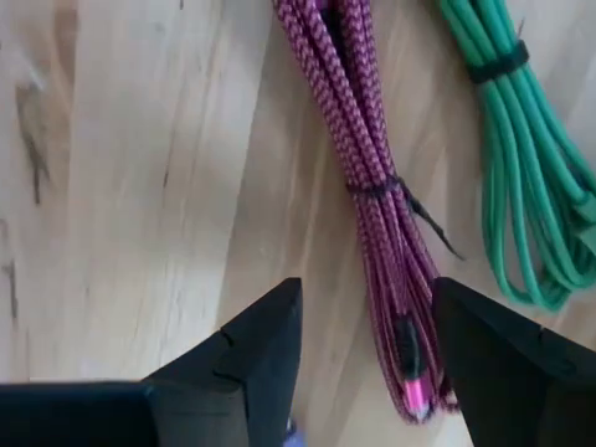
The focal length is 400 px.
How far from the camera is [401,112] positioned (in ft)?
0.367

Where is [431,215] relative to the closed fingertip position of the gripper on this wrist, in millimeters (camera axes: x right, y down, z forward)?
(21, -21, 15)

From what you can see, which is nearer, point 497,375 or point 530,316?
point 497,375

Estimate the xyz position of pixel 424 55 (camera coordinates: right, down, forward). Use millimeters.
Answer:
(35, -46, 107)

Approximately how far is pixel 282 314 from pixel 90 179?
71mm

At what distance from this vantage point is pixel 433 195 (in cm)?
12.0

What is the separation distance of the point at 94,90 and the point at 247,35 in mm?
42

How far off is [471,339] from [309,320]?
0.063 meters

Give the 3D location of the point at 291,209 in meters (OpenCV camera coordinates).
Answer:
(-0.002, -0.004, 0.121)

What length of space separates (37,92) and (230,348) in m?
0.087

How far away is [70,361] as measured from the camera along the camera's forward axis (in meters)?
0.136

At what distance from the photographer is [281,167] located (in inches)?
4.58

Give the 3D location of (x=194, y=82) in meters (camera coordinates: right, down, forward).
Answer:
(-0.027, -0.037, 0.108)

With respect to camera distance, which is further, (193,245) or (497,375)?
(193,245)

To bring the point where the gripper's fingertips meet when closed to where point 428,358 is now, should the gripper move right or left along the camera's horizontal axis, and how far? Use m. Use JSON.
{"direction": "right", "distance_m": 0.020}

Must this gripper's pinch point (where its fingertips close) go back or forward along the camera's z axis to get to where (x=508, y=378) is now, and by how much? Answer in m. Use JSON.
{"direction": "back", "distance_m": 0.041}

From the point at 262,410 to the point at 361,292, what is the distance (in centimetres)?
6.9

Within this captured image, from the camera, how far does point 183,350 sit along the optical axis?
0.136 metres

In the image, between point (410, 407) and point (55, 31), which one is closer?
point (55, 31)

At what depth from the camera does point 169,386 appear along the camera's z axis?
0.038 metres

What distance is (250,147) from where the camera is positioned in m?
0.114

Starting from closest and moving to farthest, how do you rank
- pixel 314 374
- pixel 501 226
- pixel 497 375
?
pixel 497 375 → pixel 501 226 → pixel 314 374

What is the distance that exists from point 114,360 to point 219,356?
0.290 feet

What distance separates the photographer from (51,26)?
0.339 ft

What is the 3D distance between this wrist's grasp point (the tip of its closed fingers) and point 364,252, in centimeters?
1.4

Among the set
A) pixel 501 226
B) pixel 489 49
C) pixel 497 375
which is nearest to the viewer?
pixel 497 375

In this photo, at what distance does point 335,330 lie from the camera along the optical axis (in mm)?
135
